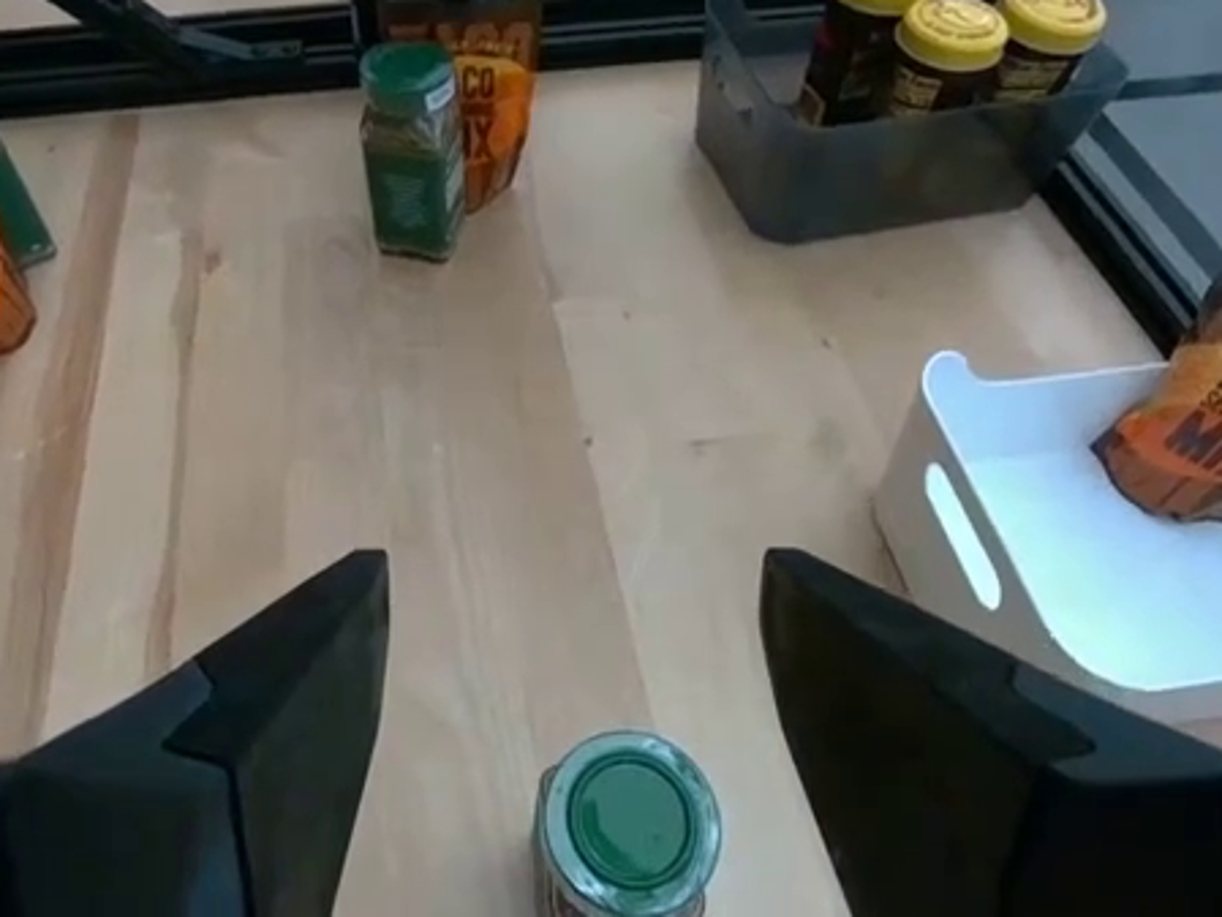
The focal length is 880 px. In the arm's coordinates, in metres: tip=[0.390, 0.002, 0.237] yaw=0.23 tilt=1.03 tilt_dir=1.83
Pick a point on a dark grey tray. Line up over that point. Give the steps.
Dark grey tray: pixel (883, 172)
Spot straight below the gripper: (567, 847)
Offset right in the image ≈ 0.181 m
Offset up in the image ≈ 0.335 m
Image right, in the arm's axes = (cos(yaw), sin(yaw)) = (cos(0.23), sin(0.23)) = (0.974, 0.228)
Image up, in the arm's axes = (-sin(yaw), cos(yaw)) = (-0.228, 0.974)
Move = offset right × image right + offset up × image up = 0.181 × (0.974, 0.228) + 0.335 × (-0.228, 0.974) = (0.100, 0.368) m
Goal = tip + move = (0.390, 0.002) + (0.100, 0.368) = (0.490, 0.370) m
Distance to move = √(0.100² + 0.368²) = 0.381 m
Already lined up (within 0.02 m)? 0.381 ≥ 0.02, so no
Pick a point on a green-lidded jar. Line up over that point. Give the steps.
Green-lidded jar: pixel (412, 123)
Spot straight below the gripper: (567, 847)
Offset right in the image ≈ -0.057 m
Offset up in the image ≈ 0.318 m
Image right, in the arm's axes = (cos(yaw), sin(yaw)) = (cos(0.23), sin(0.23)) = (0.974, 0.228)
Image up, in the arm's axes = (-sin(yaw), cos(yaw)) = (-0.228, 0.974)
Move = offset right × image right + offset up × image up = -0.057 × (0.974, 0.228) + 0.318 × (-0.228, 0.974) = (-0.128, 0.297) m
Goal = tip + move = (0.390, 0.002) + (-0.128, 0.297) = (0.262, 0.299) m
Distance to move = √((-0.128)² + 0.297²) = 0.323 m
Already lined up (within 0.02 m)? 0.323 ≥ 0.02, so no
